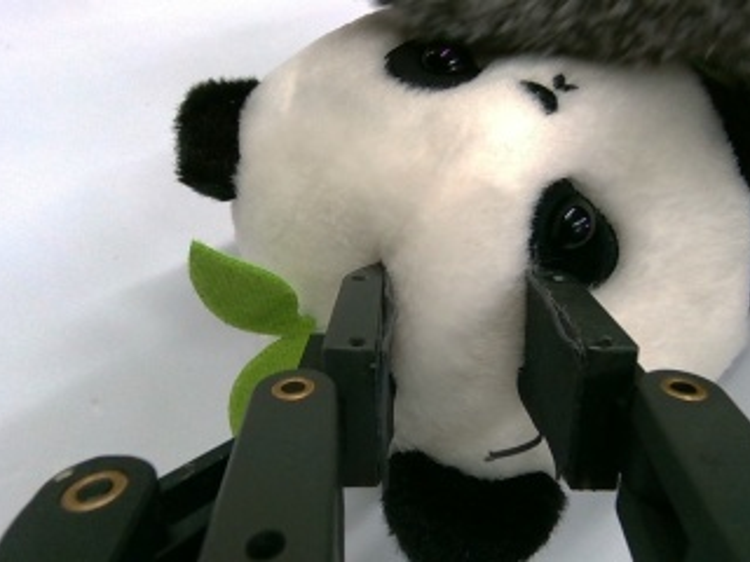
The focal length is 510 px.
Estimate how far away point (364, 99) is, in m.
0.100
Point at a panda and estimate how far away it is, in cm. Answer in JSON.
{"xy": [455, 162], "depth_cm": 10.4}
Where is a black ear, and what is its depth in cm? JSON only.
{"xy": [207, 122], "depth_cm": 11.0}
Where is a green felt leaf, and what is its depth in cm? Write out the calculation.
Location: (244, 293)
Edges: (190, 273), (313, 324)
Size in pixels = √((313 - 190)² + (324 - 273)²) = 133 px
True size ≈ 2.8 cm
Depth = focal length × true size / size in pixels = 510 × 2.8 / 133 = 10.7 cm
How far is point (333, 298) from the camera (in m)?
0.109
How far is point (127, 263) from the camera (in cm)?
16.3
